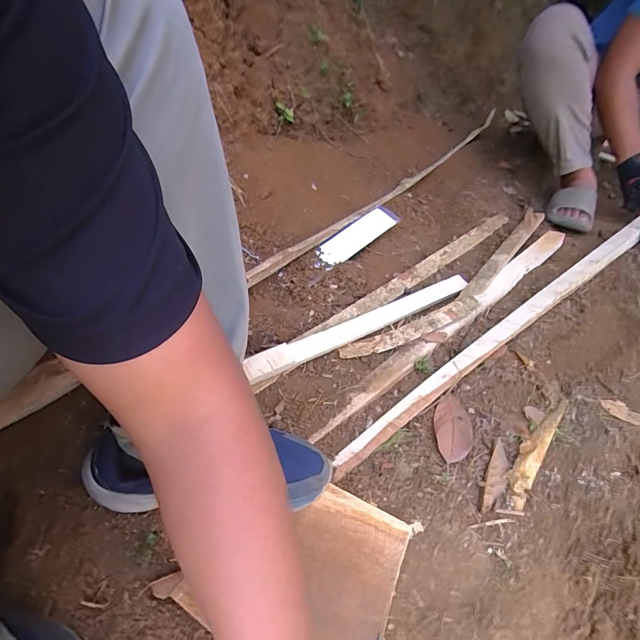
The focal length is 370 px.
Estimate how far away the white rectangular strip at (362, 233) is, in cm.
87.3
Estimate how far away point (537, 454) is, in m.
0.55
